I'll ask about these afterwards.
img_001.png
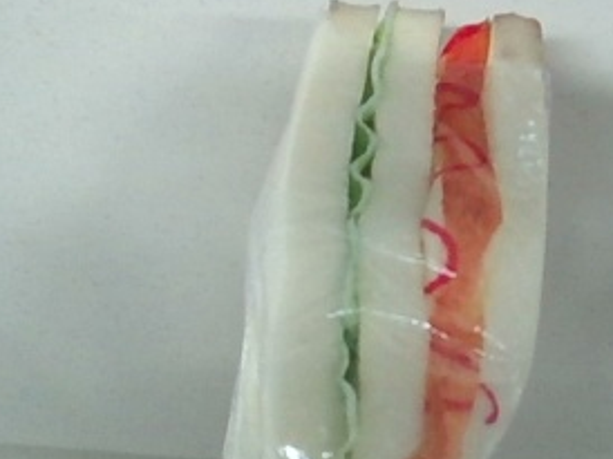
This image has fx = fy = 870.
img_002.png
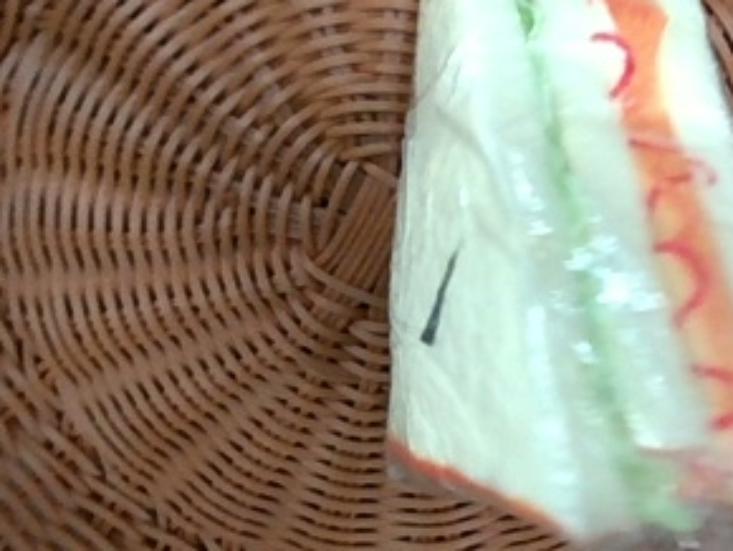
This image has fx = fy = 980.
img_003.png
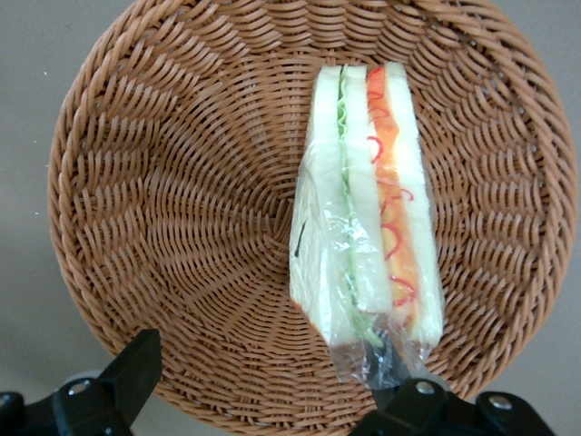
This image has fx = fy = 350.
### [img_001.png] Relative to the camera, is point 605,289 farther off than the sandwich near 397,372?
yes

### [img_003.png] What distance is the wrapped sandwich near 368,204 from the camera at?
Somewhere near 5.6 inches.

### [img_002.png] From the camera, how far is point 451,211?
6.5 inches, roughly.

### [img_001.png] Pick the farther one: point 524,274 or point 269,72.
Point 269,72 is more distant.

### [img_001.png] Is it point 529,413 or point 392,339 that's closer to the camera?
Looks like point 392,339.

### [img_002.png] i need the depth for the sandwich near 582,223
I'd estimate 6.1 inches.

